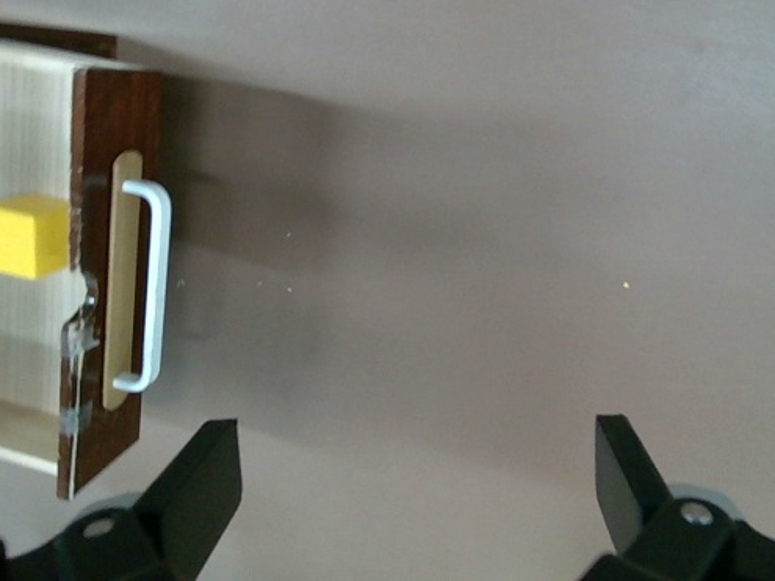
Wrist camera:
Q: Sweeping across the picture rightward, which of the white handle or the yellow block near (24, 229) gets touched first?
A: The yellow block.
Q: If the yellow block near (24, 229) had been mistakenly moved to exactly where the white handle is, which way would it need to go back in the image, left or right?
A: Left.
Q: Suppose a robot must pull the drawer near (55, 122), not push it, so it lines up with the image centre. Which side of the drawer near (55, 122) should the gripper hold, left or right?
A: Right.
